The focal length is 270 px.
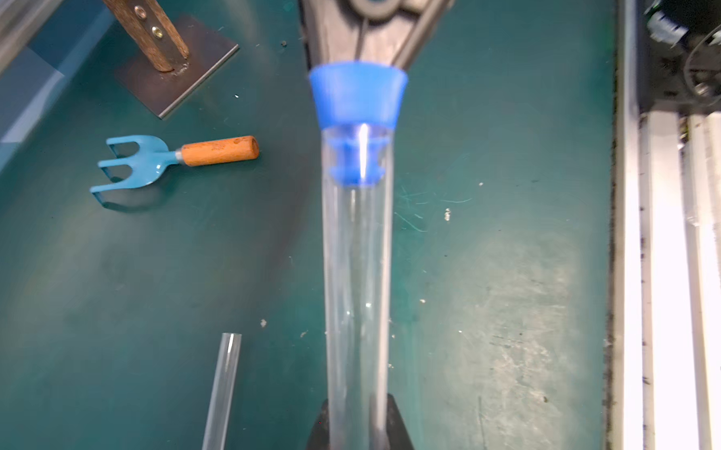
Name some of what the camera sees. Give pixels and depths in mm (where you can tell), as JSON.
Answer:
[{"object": "bright-blue stopper", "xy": [358, 98]}, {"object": "metal rail", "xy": [664, 278], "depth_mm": 203}, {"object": "clear test tube", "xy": [358, 257]}, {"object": "light-blue garden fork", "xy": [173, 157], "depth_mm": 288}]

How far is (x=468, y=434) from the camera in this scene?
0.180 metres

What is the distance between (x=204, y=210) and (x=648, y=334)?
388 mm

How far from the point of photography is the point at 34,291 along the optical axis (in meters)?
0.274

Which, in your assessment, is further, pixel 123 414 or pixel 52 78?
pixel 52 78

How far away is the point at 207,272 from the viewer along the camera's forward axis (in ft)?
0.836

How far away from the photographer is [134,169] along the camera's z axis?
288mm

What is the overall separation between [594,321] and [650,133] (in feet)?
0.559

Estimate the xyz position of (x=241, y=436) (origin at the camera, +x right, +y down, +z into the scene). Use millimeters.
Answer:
(-93, 154, 197)

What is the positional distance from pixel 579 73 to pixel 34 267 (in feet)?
1.970

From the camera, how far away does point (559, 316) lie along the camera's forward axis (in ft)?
0.662

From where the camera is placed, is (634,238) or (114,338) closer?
(634,238)

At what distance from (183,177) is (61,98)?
269mm

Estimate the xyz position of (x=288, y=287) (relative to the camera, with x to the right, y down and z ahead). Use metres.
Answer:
(-0.064, 0.053, 0.238)

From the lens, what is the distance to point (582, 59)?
288mm

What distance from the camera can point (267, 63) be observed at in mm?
353

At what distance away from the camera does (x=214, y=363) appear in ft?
0.727

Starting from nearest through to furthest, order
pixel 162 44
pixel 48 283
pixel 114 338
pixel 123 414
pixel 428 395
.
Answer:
pixel 428 395 → pixel 123 414 → pixel 114 338 → pixel 48 283 → pixel 162 44
